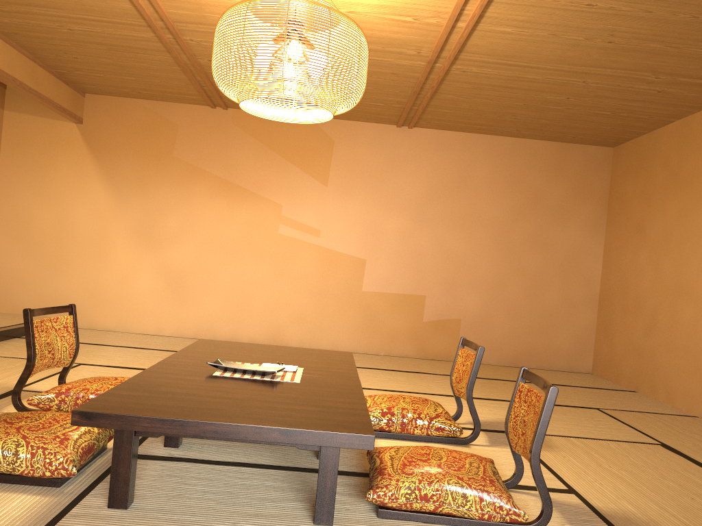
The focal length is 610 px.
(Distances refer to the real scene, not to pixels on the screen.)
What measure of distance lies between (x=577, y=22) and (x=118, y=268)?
500cm

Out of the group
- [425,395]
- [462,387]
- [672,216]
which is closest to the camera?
[462,387]

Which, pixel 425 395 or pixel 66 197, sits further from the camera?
pixel 66 197

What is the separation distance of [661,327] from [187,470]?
448 centimetres

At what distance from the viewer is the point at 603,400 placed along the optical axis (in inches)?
201

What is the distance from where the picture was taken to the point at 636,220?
6.02 meters

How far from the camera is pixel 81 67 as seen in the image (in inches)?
218

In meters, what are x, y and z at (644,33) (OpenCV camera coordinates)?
(1.79, -1.48, 3.72)

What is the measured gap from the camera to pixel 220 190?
6531mm

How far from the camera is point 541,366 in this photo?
668cm

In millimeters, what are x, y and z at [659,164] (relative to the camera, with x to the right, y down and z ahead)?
(2885, -1033, 5679)

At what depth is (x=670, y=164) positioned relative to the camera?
217 inches

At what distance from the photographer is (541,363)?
263 inches

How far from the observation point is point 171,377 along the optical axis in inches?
105

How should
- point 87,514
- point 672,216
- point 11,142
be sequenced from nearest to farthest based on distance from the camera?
1. point 87,514
2. point 672,216
3. point 11,142

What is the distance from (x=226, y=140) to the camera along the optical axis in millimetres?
6524

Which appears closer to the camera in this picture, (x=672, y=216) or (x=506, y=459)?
(x=506, y=459)

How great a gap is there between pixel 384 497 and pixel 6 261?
5.79m

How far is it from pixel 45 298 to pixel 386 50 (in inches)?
177

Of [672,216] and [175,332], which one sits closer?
[672,216]

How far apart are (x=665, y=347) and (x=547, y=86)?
2.48 metres

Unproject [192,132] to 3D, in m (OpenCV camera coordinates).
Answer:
(-1.70, -1.53, 6.51)

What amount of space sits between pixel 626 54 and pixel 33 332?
13.1 feet
